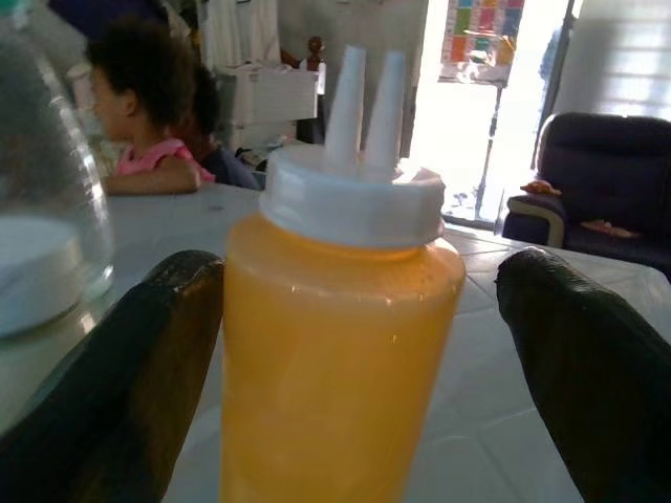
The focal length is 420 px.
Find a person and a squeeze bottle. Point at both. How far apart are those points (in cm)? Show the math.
Person: at (137, 115), depth ≈ 86.5 cm
Squeeze bottle: at (336, 346), depth ≈ 7.5 cm
Difference across the image ≈ 49.5 cm
Depth difference = 86.5 - 7.5 = 79.0 cm
Distance = sqrt(difference across the image^2 + depth difference^2) = sqrt(49.5^2 + 79.0^2) = 93.2 cm
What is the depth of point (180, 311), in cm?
7.1
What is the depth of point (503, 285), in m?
0.10
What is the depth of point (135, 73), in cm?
84.4
